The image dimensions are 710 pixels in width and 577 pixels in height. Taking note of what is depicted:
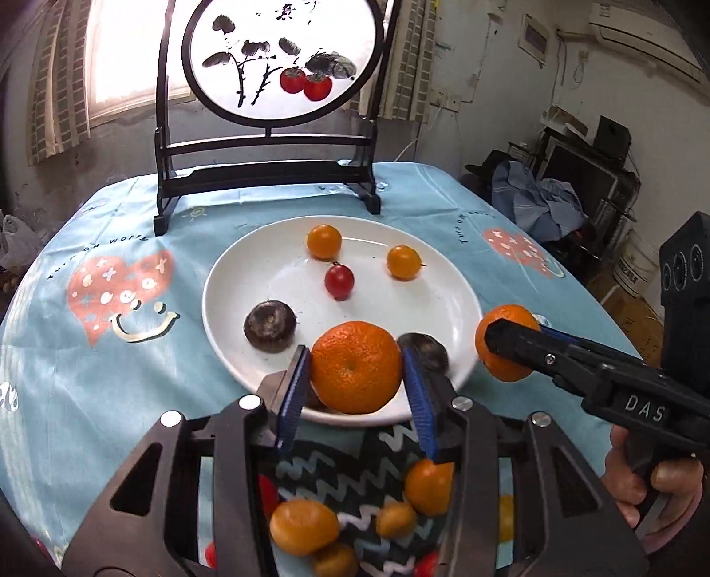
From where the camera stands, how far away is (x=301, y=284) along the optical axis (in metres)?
0.28

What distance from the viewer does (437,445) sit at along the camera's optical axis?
0.07 metres

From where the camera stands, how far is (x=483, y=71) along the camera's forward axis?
36.26 inches

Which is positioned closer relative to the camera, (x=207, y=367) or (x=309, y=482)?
(x=309, y=482)

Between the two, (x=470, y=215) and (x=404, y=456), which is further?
(x=470, y=215)

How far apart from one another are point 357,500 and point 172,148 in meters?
0.47

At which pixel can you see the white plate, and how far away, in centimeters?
(248,270), 26.3 centimeters

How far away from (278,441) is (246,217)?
35.0 cm

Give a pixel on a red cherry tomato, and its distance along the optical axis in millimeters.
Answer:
(339,279), 255 millimeters

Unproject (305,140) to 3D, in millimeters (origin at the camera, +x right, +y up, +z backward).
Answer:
(-78, 224, -388)

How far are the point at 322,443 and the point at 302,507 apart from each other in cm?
5.2

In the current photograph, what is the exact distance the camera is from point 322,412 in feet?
0.52

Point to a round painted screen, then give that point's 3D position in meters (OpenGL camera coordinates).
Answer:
[284,57], at (-0.103, 0.324, -0.287)

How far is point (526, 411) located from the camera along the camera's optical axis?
0.636 feet

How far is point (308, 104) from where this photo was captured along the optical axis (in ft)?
1.12

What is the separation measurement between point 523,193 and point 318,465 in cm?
118.3

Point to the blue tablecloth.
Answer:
(111, 355)

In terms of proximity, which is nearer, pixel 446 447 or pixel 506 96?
pixel 446 447

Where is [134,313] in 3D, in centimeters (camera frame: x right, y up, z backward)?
(-21.9, -3.1, -20.3)

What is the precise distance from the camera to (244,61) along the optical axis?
0.910ft

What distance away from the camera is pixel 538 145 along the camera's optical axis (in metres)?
1.20
